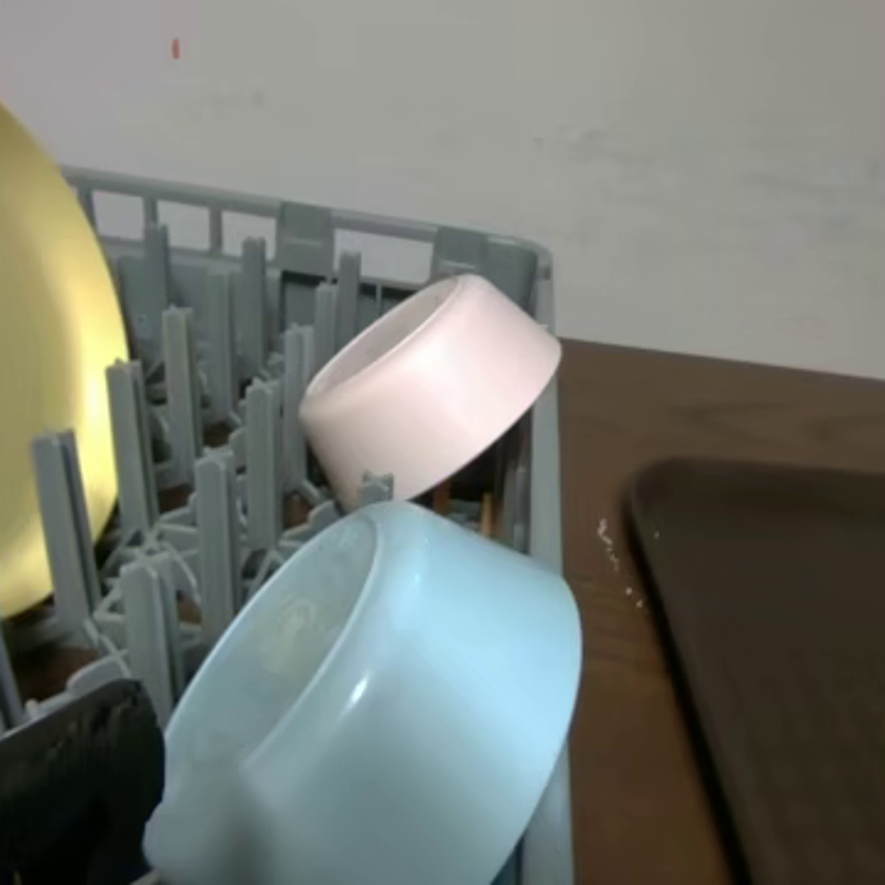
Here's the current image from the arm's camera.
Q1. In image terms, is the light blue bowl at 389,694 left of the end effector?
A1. yes

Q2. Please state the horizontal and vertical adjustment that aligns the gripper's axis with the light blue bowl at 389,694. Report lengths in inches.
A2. left by 0.9 / down by 1.5

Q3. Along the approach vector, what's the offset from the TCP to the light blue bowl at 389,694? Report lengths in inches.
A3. 1.8

